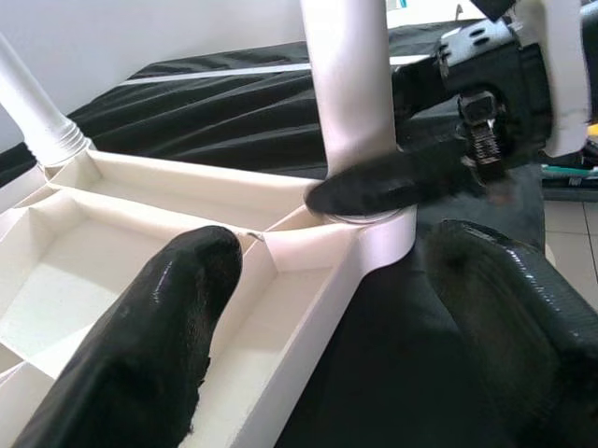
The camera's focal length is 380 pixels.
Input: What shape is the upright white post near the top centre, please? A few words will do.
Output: A round cylinder
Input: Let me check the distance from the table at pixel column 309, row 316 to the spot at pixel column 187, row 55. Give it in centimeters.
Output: 78.7 centimeters
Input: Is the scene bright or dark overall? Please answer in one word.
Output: Bright
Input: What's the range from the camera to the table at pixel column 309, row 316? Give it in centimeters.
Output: 17.0 centimeters
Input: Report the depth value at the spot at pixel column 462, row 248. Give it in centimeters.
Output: 8.5 centimeters
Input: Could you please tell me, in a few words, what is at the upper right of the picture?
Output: Part of a black and white robot arm
